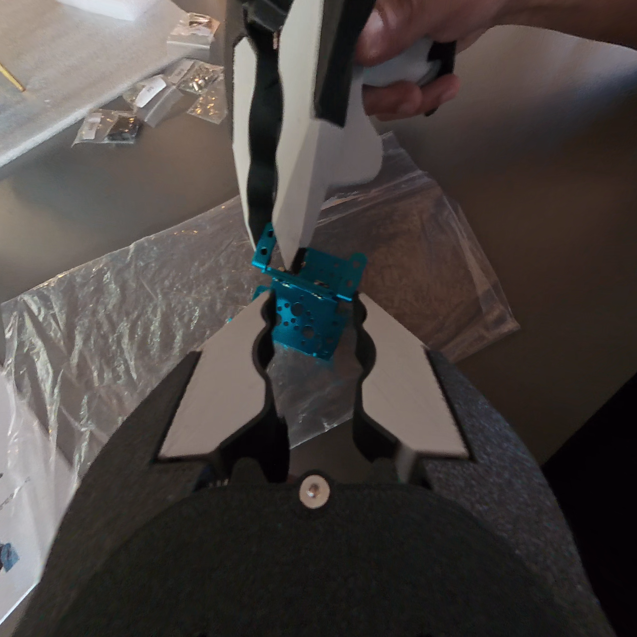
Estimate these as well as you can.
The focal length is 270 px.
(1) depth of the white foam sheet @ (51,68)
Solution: 10.6 in
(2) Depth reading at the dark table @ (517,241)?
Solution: 6.8 in
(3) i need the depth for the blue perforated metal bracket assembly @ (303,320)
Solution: 5.8 in
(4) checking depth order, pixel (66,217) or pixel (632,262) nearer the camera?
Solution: pixel (632,262)
